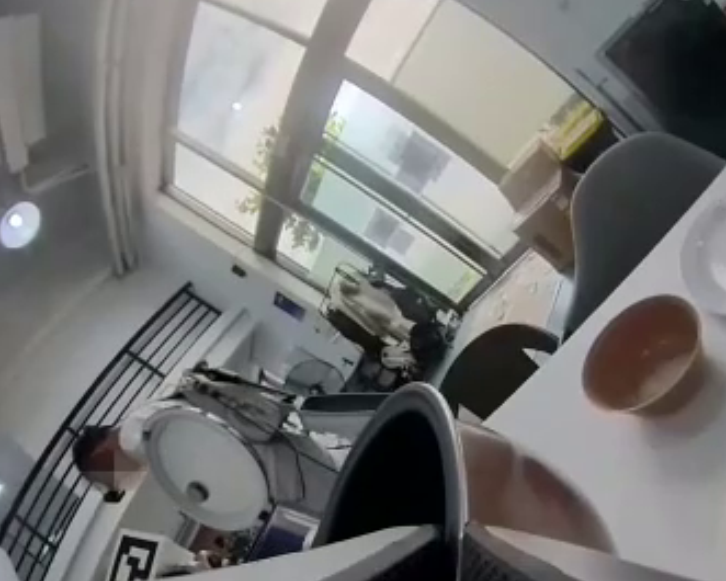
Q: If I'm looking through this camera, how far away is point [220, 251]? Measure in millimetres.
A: Around 4951 mm.
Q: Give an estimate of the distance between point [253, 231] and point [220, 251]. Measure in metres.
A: ~0.546 m
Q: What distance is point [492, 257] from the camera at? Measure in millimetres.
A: Roughly 3526 mm from the viewpoint.
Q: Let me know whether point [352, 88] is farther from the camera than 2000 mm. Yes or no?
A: Yes.
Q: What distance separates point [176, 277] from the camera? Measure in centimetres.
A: Close to 588.0 cm.
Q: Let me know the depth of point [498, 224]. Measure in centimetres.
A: Looks like 332.3 cm.
